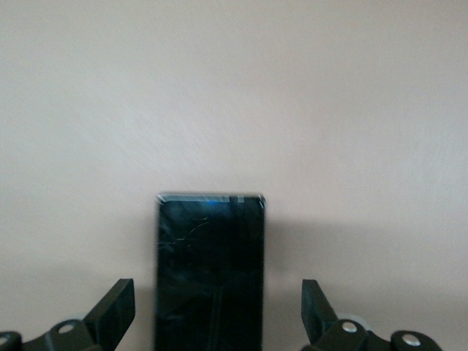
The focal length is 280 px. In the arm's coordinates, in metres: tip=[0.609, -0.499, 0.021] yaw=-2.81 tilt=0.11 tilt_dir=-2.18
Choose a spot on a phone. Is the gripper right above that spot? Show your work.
Phone: pixel (210, 271)
Going straight down, the gripper lands at: (218, 285)
Offset right in the image ≈ -0.004 m
Offset up in the image ≈ 0.013 m
Image right, in the arm's axes = (cos(yaw), sin(yaw)) = (cos(-2.81), sin(-2.81)) = (-0.946, -0.326)
Image up, in the arm's axes = (-sin(yaw), cos(yaw)) = (0.326, -0.946)
Move = offset right × image right + offset up × image up = -0.004 × (-0.946, -0.326) + 0.013 × (0.326, -0.946) = (0.008, -0.011) m
New position = tip + move = (0.609, -0.499) + (0.008, -0.011) = (0.617, -0.510) m
Distance to move = √(0.008² + (-0.011)²) = 0.014 m
Lined up (within 0.02 m)? 0.014 < 0.02, so yes
